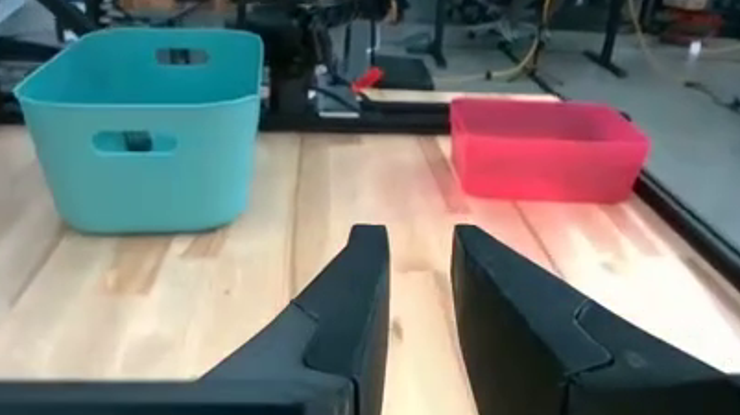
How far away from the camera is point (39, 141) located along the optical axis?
437 mm

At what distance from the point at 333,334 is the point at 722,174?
3.241 m

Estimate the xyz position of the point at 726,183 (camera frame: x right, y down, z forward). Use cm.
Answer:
(165.0, -11.2, 273.9)

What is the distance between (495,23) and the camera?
4.499 metres

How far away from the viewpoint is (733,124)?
11.585 ft

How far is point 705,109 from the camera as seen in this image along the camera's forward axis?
378.1cm

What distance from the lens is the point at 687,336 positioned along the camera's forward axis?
0.426 meters

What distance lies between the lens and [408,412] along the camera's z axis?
353 mm

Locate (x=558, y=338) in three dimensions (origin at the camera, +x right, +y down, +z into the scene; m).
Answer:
(0.021, 0.015, 0.068)

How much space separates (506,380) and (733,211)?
2841 mm

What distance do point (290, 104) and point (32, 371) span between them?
43.7cm

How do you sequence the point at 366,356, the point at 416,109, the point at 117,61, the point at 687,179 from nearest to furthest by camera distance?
1. the point at 366,356
2. the point at 117,61
3. the point at 416,109
4. the point at 687,179

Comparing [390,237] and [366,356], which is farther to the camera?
[390,237]

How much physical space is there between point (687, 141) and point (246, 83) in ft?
10.473

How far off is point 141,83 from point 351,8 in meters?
0.262

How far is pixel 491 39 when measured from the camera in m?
4.724

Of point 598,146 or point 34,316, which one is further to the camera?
point 598,146

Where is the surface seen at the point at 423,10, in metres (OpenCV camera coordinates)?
(0.408, -1.499, 4.428)

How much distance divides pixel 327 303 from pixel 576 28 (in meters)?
5.163

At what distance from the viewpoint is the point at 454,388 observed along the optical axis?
0.372 metres

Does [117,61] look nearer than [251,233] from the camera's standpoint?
No

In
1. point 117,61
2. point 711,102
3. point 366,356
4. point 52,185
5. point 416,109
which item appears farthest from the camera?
point 711,102

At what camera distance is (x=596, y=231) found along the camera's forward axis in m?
0.554
